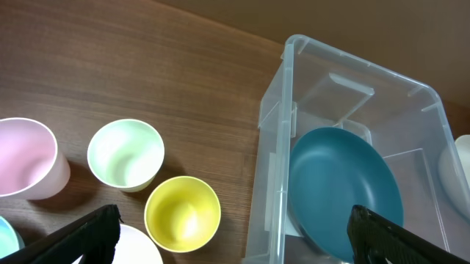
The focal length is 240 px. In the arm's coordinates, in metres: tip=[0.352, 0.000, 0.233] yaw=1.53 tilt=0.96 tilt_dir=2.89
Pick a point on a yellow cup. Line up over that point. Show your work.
Yellow cup: pixel (181, 217)
Going straight down, the gripper lands at: (181, 240)
Error right in the picture ~ -0.002 m
Error up in the picture ~ 0.028 m
Picture right, in the arm's axes = (cos(yaw), sin(yaw)) = (cos(1.53), sin(1.53)) = (0.041, 0.999)
Picture up, in the arm's axes = (-sin(yaw), cos(yaw)) = (-0.999, 0.041)
Move = error right * picture right + error up * picture up = -0.002 * (0.041, 0.999) + 0.028 * (-0.999, 0.041) = (-0.028, -0.001) m
Goal = tip + move = (0.352, 0.000) + (-0.028, -0.001) = (0.324, -0.001) m
Distance to move = sqrt((-0.028)**2 + (-0.001)**2) = 0.028 m
Lined up to begin with (within 0.02 m)? 0.028 >= 0.02, so no
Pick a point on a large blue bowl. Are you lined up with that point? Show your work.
Large blue bowl: pixel (341, 178)
Going straight down, the gripper lands at: (181, 240)
Error right in the picture ~ 0.249 m
Error up in the picture ~ 0.099 m
Picture right, in the arm's axes = (cos(yaw), sin(yaw)) = (cos(1.53), sin(1.53)) = (0.041, 0.999)
Picture up, in the arm's axes = (-sin(yaw), cos(yaw)) = (-0.999, 0.041)
Move = error right * picture right + error up * picture up = 0.249 * (0.041, 0.999) + 0.099 * (-0.999, 0.041) = (-0.089, 0.253) m
Goal = tip + move = (0.352, 0.000) + (-0.089, 0.253) = (0.263, 0.253) m
Distance to move = sqrt((-0.089)**2 + 0.253**2) = 0.268 m
Lined up (within 0.02 m)? 0.268 >= 0.02, so no
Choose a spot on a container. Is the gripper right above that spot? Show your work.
Container: pixel (332, 90)
Going straight down, the gripper lands at: (181, 240)
Error right in the picture ~ 0.219 m
Error up in the picture ~ 0.234 m
Picture right, in the arm's axes = (cos(yaw), sin(yaw)) = (cos(1.53), sin(1.53)) = (0.041, 0.999)
Picture up, in the arm's axes = (-sin(yaw), cos(yaw)) = (-0.999, 0.041)
Move = error right * picture right + error up * picture up = 0.219 * (0.041, 0.999) + 0.234 * (-0.999, 0.041) = (-0.225, 0.228) m
Goal = tip + move = (0.352, 0.000) + (-0.225, 0.228) = (0.127, 0.228) m
Distance to move = sqrt((-0.225)**2 + 0.228**2) = 0.320 m
Lined up (within 0.02 m)? 0.320 >= 0.02, so no
